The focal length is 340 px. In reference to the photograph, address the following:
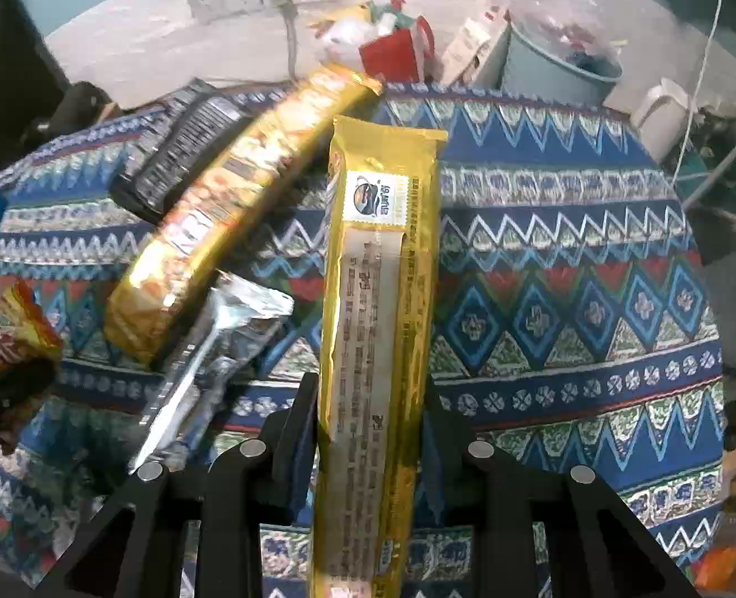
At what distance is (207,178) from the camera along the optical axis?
16.6 cm

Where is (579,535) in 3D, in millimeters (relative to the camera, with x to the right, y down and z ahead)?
(42, 47, 47)

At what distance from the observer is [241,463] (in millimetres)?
72

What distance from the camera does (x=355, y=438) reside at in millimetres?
92

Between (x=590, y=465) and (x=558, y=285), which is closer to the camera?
(x=590, y=465)

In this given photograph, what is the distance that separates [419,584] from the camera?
123 millimetres

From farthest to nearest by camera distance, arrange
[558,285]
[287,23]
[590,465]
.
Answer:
[287,23]
[558,285]
[590,465]

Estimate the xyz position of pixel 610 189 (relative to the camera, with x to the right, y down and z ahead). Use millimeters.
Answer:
(163, -74, 181)

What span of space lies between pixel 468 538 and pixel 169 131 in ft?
0.966

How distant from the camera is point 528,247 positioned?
182 mm

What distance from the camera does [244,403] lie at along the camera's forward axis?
0.165 meters

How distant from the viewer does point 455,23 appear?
527 millimetres

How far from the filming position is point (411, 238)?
97 millimetres

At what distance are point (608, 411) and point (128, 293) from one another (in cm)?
26.5

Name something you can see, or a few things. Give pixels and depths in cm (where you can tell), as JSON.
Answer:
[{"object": "long gold biscuit packet", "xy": [376, 284], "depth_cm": 9.5}, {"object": "orange bag", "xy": [8, 334]}]

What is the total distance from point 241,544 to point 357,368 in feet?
0.184

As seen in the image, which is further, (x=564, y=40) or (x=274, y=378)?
(x=564, y=40)

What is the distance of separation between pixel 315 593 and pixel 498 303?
6.27 inches
